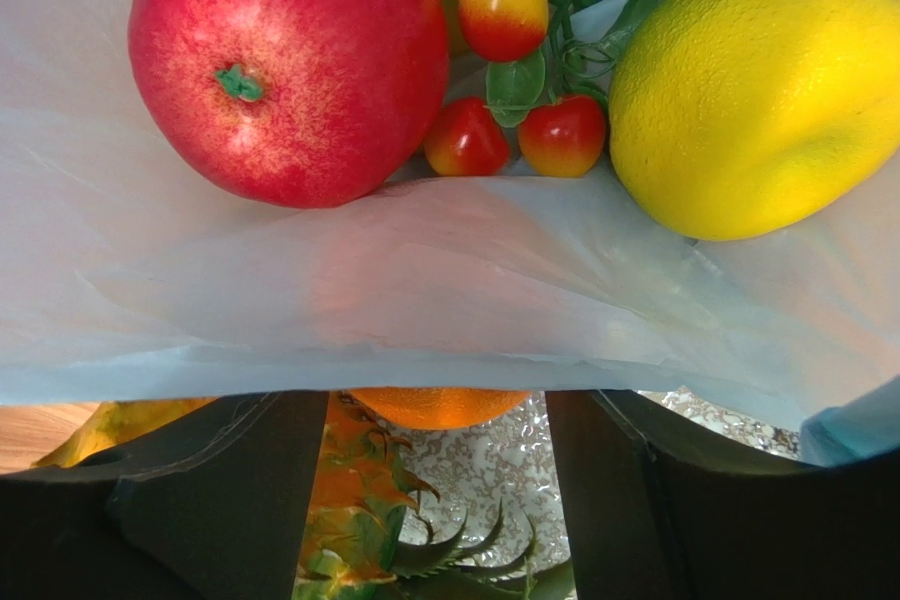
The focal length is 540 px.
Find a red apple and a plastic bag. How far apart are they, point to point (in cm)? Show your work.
Red apple: at (292, 86), depth ≈ 11.2 cm
Plastic bag: at (429, 277), depth ≈ 12.9 cm
Gap across the image ≈ 4.9 cm
Depth gap = 12.9 − 11.2 = 1.7 cm
Straight-line distance = √(gap across the image² + depth gap²) = √(4.9² + 1.7²) = 5.2 cm
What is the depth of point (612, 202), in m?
0.160
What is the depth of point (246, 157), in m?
0.121
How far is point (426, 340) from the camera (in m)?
0.120
